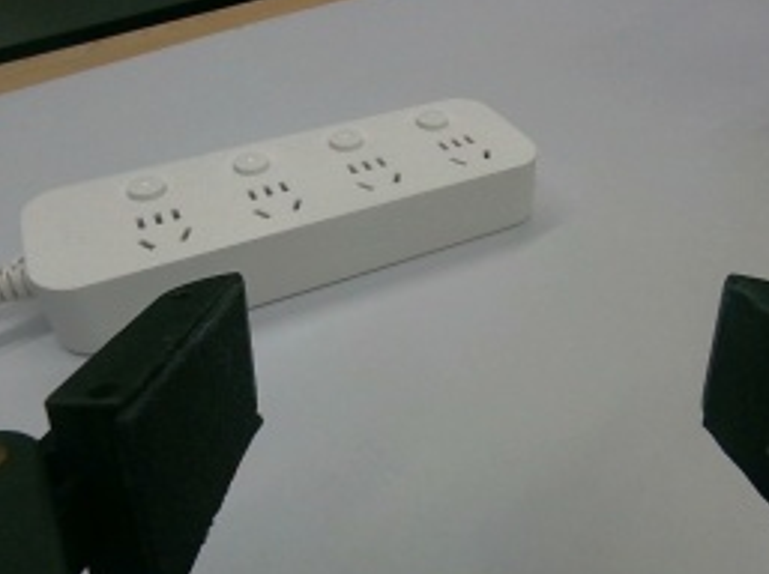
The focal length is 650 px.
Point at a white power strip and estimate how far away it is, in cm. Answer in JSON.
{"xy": [282, 210], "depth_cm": 24.3}
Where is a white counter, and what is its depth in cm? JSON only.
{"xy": [522, 479], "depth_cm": 20.0}
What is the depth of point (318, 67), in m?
0.416
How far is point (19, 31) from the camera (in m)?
1.491
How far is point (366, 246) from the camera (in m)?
0.257
